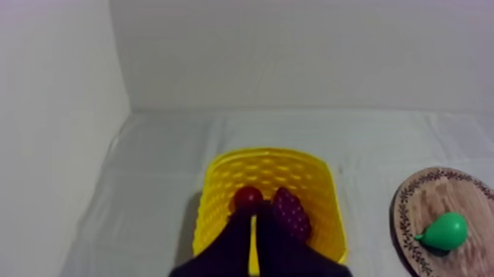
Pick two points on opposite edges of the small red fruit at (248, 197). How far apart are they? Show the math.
Real span ≈ 4.8 cm
Opposite edges: (234, 197), (262, 197)
Span in the image = 262 - 234 = 28 px
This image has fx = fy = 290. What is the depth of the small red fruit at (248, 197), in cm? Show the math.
Depth = focal length · real span / span in the image = 290 · 4.8 / 28 = 49.7 cm
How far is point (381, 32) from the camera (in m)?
0.582
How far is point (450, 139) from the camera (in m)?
0.600
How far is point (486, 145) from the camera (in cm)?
57.2
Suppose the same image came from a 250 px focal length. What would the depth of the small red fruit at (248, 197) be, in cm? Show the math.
Depth = focal length · real span / span in the image = 250 · 4.8 / 28 = 42.9 cm
